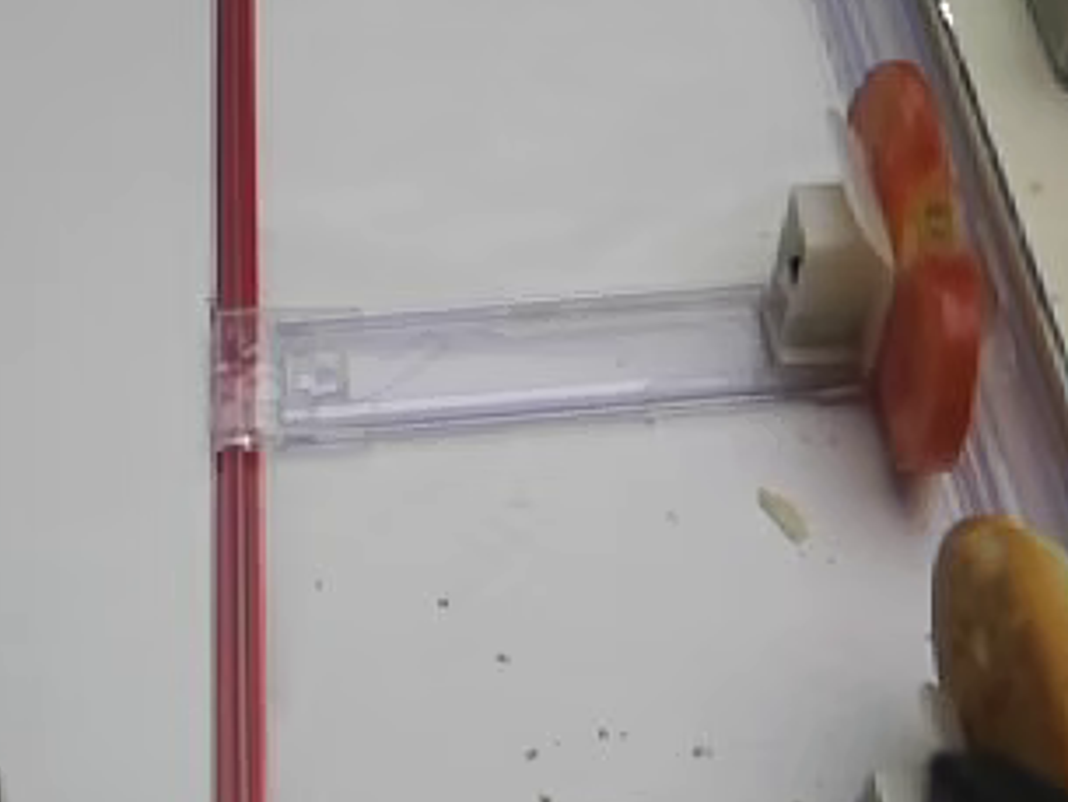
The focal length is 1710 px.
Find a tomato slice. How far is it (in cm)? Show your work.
Location: (933, 320)
Opposite edges: (915, 475), (938, 252)
Apparent span = √((938 - 915)² + (475 - 252)²) = 224 px
Real span ≈ 4.7 cm
Depth = focal length × real span / apparent span = 1710 × 4.7 / 224 = 35.9 cm
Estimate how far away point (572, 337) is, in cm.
41.2
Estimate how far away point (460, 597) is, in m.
0.374
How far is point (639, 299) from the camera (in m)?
0.418
